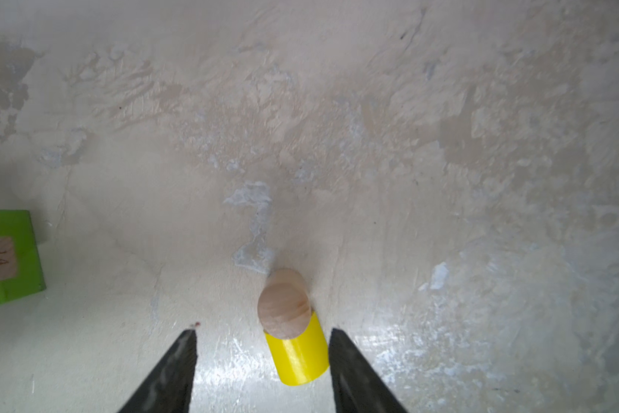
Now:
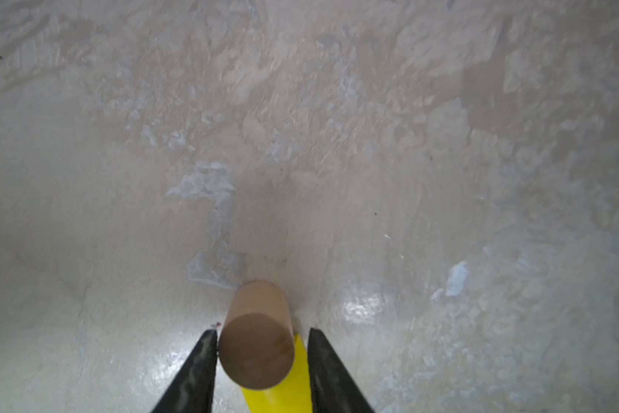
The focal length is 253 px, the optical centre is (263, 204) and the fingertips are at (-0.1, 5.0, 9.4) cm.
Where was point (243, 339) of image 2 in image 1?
[274, 301]
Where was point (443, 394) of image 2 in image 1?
[430, 370]
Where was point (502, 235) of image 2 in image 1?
[474, 243]
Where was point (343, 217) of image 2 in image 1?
[351, 224]
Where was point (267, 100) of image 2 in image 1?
[297, 139]
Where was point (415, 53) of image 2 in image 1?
[404, 109]
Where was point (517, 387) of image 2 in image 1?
[492, 368]
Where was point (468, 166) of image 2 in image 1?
[446, 190]
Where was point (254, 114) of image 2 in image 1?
[287, 149]
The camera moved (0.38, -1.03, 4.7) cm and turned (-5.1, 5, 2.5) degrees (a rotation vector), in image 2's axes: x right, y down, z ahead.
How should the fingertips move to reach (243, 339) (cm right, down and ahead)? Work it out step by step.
Match in image 1: (274, 301)
Lens distortion: small
Corrected for the turn = (274, 301) rotated by (5.1, -5, -2.5) degrees = (256, 276)
Shift in y = 276 - 339 = -63 px
Pixels from centre = 276 - 204 = 72 px
Depth = (focal length * move down - pixels from centre * move ahead) / shift = (253 * (-1.03) - 72 * 4.7) / (-63) = (-260.59 - 338.4) / (-63) = -598.99 / (-63) = 9.5 cm
Right of the camera ≈ -0.8 cm
Down from the camera ≈ 4.8 cm
From the fingertips = (right, down, depth) - fingertips = (-0.8, 4.8, 9.5) - (-0.1, 5.0, 9.4) = (-0.7, -0.2, 0.1) cm
Between the fingers? yes
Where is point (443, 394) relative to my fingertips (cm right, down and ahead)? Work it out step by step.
Match in image 1: (430, 370)
Lens distortion: small
Corrected for the turn = (430, 370) rotated by (5.1, -5, -2.5) degrees = (399, 326)
Shift in y = 326 - 394 = -68 px
Pixels from centre = 326 - 204 = 122 px
Depth = (focal length * move down - pixels from centre * move ahead) / shift = (253 * (-1.03) - 122 * 4.7) / (-68) = (-260.59 - 573.4) / (-68) = -833.99 / (-68) = 12.3 cm
Right of the camera ≈ 8.8 cm
Down from the camera ≈ 8.7 cm
From the fingertips = (right, down, depth) - fingertips = (8.8, 8.7, 12.3) - (-0.1, 5.0, 9.4) = (8.9, 3.7, 2.9) cm
Between the fingers? no
